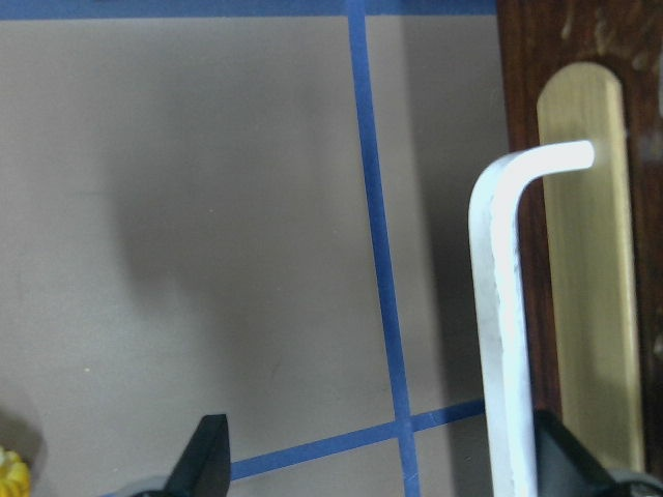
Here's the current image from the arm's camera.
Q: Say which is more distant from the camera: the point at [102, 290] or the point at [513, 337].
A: the point at [102, 290]
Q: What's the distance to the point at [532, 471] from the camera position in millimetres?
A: 134 mm
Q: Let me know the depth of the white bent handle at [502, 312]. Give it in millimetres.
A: 125 mm
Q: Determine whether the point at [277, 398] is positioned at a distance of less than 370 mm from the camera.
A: yep
